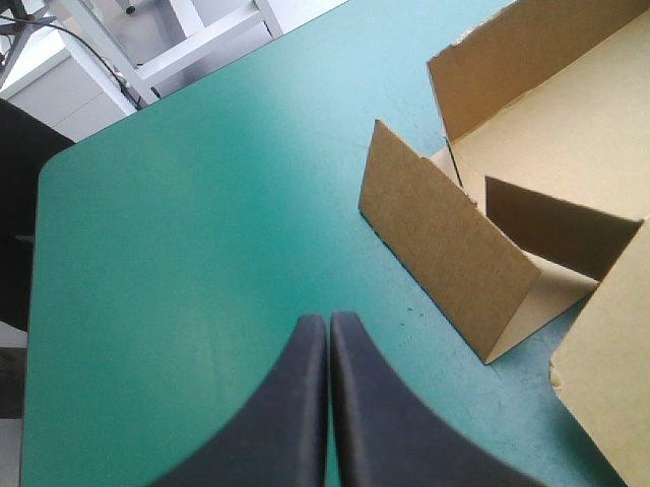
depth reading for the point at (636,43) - 46.6 centimetres
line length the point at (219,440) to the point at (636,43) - 53.6 centimetres
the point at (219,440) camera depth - 6.9 centimetres
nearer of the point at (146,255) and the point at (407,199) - the point at (407,199)
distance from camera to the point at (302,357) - 9.4 centimetres
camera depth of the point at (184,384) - 43.4 centimetres
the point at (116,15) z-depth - 258.8 centimetres
